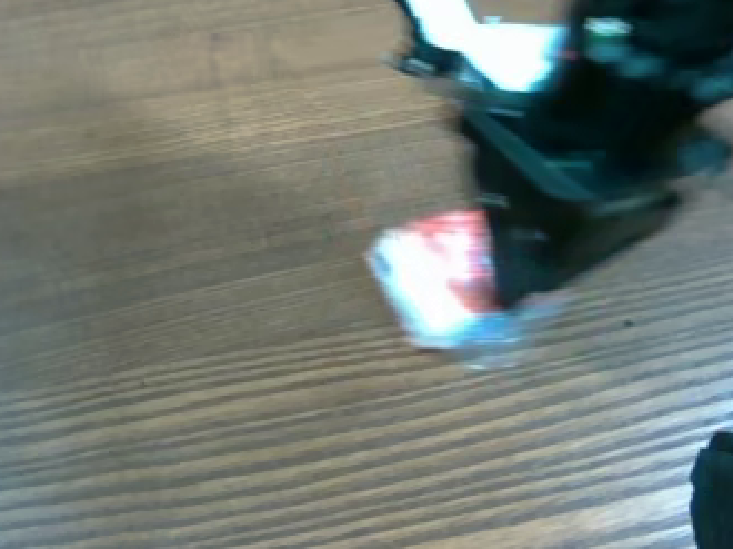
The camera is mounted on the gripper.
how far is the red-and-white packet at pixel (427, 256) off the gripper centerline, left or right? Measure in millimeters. 51 millimeters to the right.
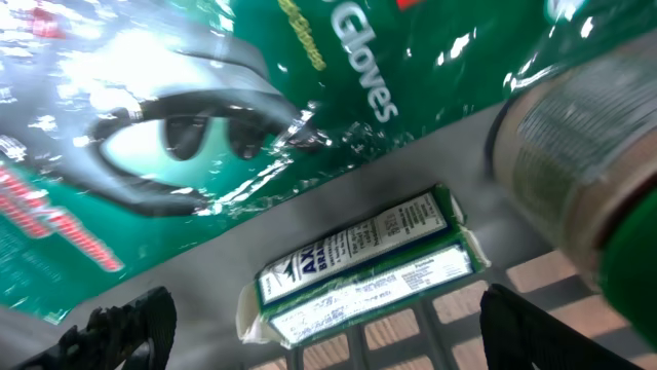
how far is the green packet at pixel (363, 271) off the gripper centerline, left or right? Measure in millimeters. 14 millimeters to the right.
